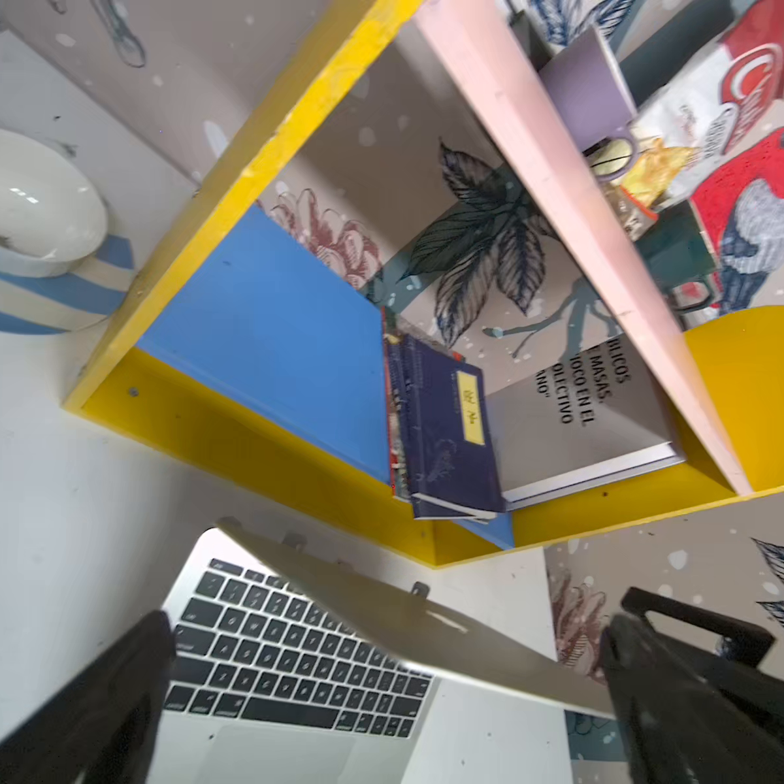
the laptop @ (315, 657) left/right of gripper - Left.
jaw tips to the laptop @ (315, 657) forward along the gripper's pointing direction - 0.166 meters.
